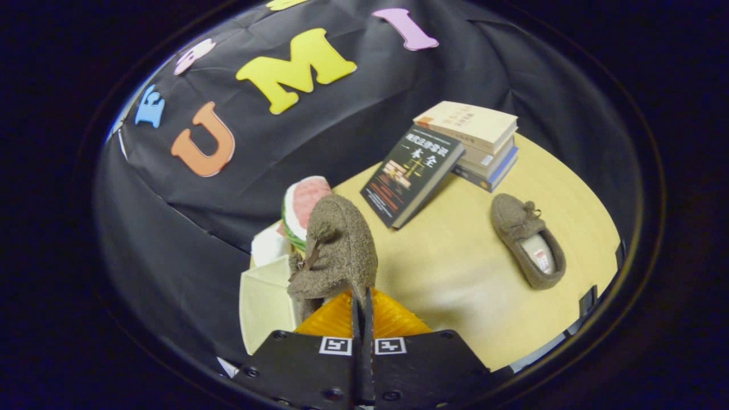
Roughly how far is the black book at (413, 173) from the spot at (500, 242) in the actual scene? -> around 0.267 meters
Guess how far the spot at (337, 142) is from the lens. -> around 0.650 meters
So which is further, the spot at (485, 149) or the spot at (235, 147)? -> the spot at (235, 147)
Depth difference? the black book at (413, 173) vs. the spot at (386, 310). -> around 0.317 meters
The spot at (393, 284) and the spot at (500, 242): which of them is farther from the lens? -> the spot at (393, 284)
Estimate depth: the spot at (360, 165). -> around 0.744 meters
